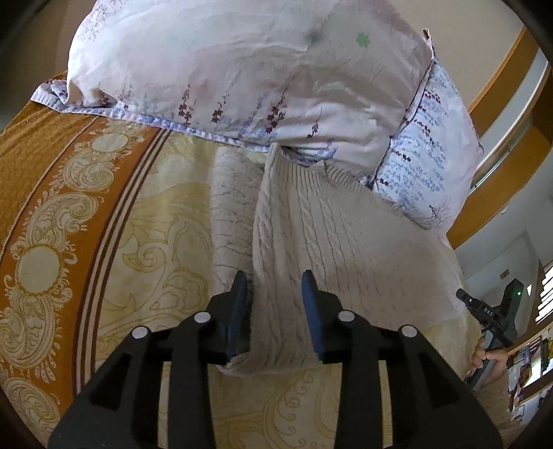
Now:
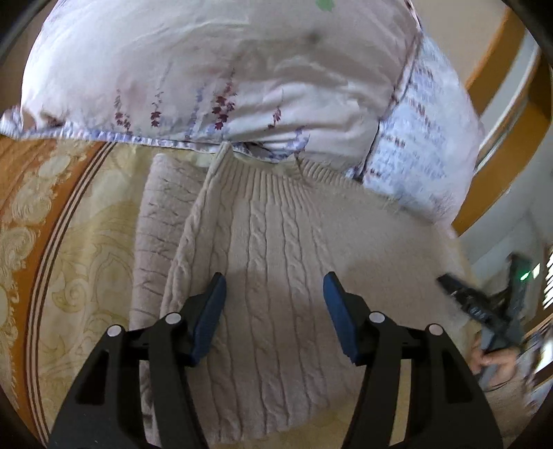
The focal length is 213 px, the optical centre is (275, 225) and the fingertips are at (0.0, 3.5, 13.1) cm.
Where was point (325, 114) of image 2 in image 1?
[350, 130]
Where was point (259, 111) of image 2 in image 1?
[302, 122]
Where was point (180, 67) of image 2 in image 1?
[247, 77]
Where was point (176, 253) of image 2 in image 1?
[254, 226]
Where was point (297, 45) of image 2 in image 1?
[338, 73]
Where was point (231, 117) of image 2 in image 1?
[279, 124]
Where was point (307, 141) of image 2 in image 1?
[335, 151]
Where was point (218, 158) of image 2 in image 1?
[271, 157]
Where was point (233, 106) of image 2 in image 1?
[283, 116]
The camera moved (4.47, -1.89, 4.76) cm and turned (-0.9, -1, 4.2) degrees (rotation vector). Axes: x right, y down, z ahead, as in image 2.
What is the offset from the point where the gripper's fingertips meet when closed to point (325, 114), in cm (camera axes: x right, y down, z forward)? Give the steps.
Same point in image 1: (350, 130)
Lens distortion: too large to triangulate
Depth by eye ≈ 21.6 cm
Right of the camera ≈ 5.7 cm
Down from the camera ≈ -12.9 cm
From the fingertips = (right, down, depth) − fingertips = (5.7, -12.9, 21.6) − (0.0, 3.5, 13.1) = (5.7, -16.4, 8.5) cm
Between the fingers? no
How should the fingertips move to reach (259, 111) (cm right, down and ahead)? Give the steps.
Same point in image 1: (302, 122)
Lens distortion: too large to triangulate
Depth by eye ≈ 19.3 cm
Right of the camera ≈ -1.6 cm
Down from the camera ≈ -11.7 cm
From the fingertips = (right, down, depth) − fingertips = (-1.6, -11.7, 19.3) − (0.0, 3.5, 13.1) = (-1.6, -15.2, 6.2) cm
Between the fingers? no
